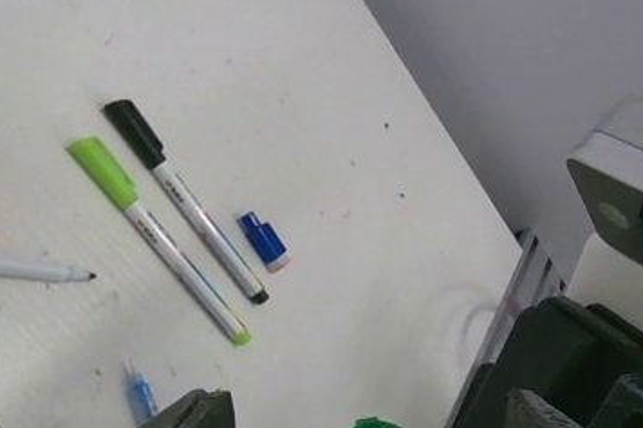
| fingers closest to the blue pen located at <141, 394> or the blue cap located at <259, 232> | the blue pen |
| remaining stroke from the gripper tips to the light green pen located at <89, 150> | 22cm |
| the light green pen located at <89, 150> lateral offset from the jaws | left: 15cm |
